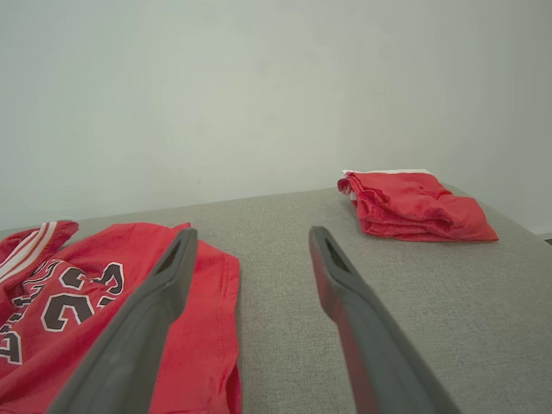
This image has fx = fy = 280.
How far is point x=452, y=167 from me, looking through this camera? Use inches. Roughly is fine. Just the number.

27

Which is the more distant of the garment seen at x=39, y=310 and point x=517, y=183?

point x=517, y=183

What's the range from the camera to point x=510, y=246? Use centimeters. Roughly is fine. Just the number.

33

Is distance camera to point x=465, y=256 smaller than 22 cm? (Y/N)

N

